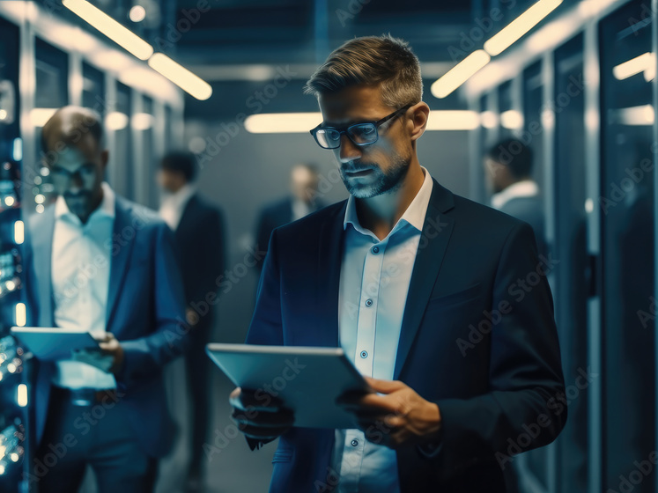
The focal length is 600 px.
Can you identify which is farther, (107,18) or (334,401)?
(107,18)

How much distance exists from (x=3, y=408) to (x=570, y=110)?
3.30 metres

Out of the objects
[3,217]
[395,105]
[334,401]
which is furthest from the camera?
[3,217]

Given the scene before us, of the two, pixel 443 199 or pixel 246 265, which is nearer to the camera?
pixel 443 199

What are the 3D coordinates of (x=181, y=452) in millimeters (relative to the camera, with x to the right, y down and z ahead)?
(-768, 1067, 3095)

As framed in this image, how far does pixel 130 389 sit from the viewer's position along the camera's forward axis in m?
2.68

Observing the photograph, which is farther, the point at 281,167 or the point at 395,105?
the point at 281,167

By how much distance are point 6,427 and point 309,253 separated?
2202 mm

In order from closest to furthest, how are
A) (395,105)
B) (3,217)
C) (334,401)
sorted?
(334,401) → (395,105) → (3,217)

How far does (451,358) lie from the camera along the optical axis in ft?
4.95

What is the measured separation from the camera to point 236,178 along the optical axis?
3.02 m

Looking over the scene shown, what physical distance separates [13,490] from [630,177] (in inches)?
134

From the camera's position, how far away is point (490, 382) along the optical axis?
60.7 inches

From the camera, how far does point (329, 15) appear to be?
3.08 m

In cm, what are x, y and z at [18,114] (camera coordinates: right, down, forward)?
(-151, -64, 286)

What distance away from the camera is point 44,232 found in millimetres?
2719

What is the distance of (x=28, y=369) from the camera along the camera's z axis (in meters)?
2.92

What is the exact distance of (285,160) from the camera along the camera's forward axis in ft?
9.93

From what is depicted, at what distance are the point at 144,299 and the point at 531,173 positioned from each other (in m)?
2.02

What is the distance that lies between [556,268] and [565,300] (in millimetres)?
195

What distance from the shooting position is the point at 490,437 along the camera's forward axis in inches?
54.9

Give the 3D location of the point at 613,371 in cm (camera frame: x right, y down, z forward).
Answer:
(138, 61, 302)

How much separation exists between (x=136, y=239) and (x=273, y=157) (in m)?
0.81
